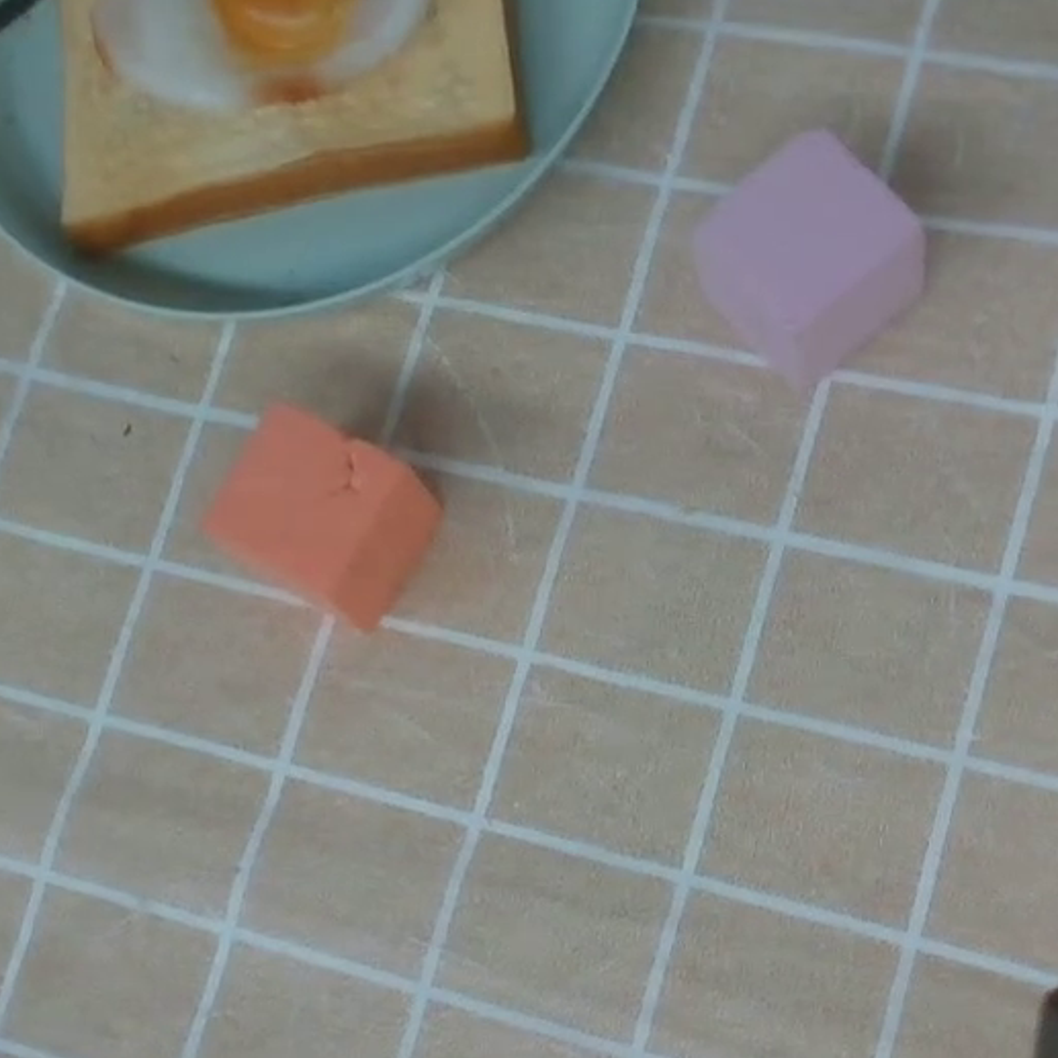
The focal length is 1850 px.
[request] Which way, left or right in the camera's view, would the pink block seen at [811, 242] move if kicked on the side turned toward the orange-red block seen at [328, 514]?
[reply] right
[request] To push the green plate seen at [301, 258] off the farther of the photo's left and right edges, which side of it do I poke, left or right?
[reply] left
[request] If a person has spotted the orange-red block seen at [328, 514], is looking rightward in the picture the right advice for finding the pink block seen at [811, 242]?
[reply] yes
